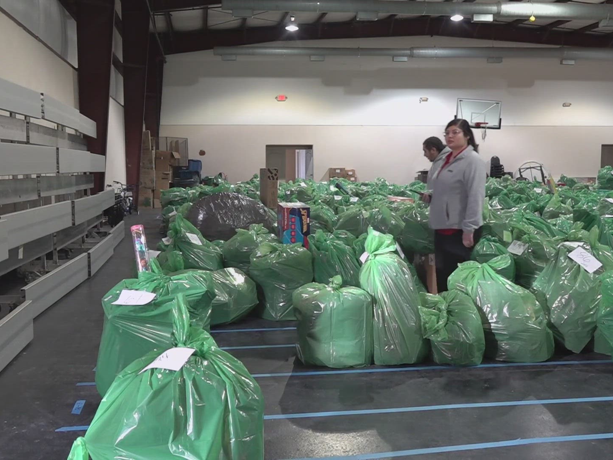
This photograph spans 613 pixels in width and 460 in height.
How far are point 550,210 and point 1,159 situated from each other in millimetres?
4922

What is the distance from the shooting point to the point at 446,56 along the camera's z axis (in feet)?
48.1

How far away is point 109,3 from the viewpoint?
6549mm

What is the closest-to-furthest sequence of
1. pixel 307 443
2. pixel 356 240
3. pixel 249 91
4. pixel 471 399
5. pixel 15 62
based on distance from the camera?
pixel 307 443, pixel 471 399, pixel 356 240, pixel 15 62, pixel 249 91

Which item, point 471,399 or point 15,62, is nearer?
point 471,399

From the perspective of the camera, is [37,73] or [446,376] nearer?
[446,376]

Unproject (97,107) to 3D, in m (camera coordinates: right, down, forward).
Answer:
(-2.62, -1.54, 6.65)

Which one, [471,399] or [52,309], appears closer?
[471,399]

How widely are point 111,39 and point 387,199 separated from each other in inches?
154

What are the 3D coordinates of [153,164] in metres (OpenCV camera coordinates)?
(-3.40, -1.45, 11.80)

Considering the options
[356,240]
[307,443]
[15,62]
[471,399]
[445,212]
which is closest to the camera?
[307,443]

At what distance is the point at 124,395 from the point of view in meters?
1.31

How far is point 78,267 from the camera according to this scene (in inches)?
173

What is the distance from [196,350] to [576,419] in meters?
1.59

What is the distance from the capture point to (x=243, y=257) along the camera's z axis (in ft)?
12.8

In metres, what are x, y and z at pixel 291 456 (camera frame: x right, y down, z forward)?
(-0.05, 0.78, 1.84)

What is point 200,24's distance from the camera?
1395 centimetres

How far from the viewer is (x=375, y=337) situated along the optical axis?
262 centimetres

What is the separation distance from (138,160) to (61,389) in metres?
9.46

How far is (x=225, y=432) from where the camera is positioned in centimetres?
133

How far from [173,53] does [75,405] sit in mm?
14236

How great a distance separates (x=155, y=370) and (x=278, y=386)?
1147mm

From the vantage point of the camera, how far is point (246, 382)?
1.46 meters
